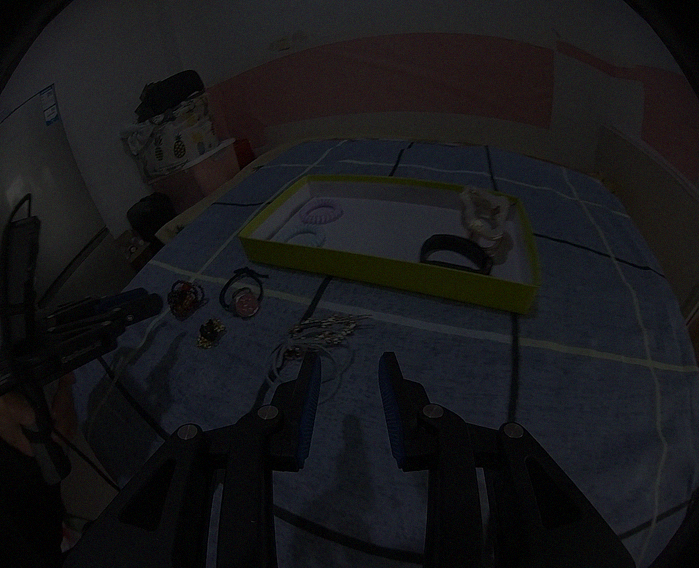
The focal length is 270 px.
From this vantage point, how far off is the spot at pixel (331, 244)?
about 27.2 cm
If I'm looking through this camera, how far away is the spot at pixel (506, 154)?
about 40.5 cm
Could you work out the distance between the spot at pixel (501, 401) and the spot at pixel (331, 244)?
about 21.0 cm
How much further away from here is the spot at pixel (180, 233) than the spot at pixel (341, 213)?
about 5.5 cm
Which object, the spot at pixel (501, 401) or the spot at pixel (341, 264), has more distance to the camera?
the spot at pixel (341, 264)
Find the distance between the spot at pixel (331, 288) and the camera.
about 22.9 cm
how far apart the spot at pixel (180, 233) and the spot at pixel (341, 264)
about 30.8 cm
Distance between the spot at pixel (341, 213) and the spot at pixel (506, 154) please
about 37.6 cm
